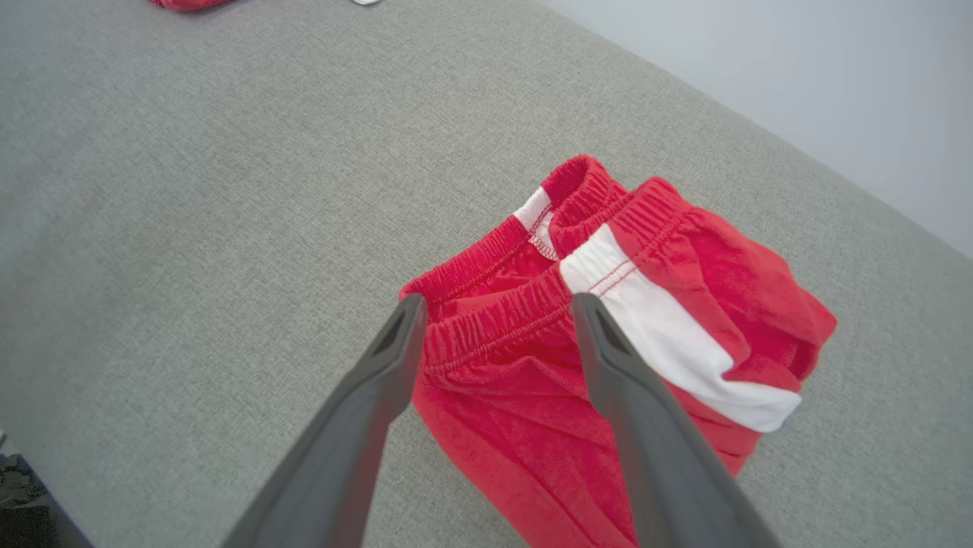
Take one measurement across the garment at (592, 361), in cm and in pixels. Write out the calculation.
Actual size ≈ 13.5 cm
Opposite edges: (458, 466), (750, 240)
Size in pixels = √((750 − 458)² + (466 − 240)²) = 369 px
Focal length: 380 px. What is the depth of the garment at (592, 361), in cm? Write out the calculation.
Distance = focal length × actual size ÷ size in pixels = 380 × 13.5 ÷ 369 = 13.9 cm
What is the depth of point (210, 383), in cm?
17.6
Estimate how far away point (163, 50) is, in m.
0.249
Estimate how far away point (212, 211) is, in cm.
20.4
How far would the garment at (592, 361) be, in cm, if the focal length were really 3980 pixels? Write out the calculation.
Distance = focal length × actual size ÷ size in pixels = 3980 × 13.5 ÷ 369 = 145.6 cm
